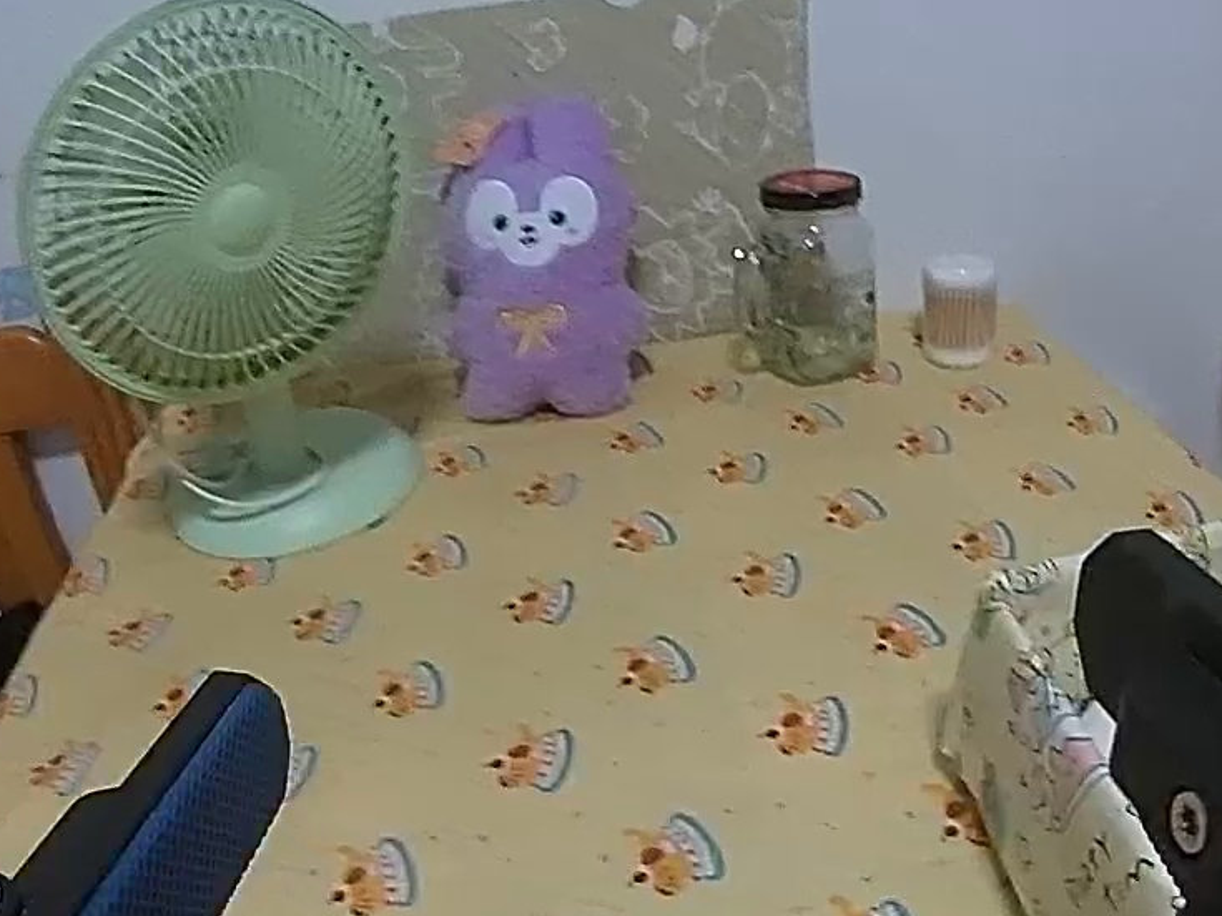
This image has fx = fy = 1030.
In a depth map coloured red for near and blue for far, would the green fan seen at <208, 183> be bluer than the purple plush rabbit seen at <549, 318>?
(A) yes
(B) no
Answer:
B
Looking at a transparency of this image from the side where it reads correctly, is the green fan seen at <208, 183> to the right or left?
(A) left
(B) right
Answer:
A
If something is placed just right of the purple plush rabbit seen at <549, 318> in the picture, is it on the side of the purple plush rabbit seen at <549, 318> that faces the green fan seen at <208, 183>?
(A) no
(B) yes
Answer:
A
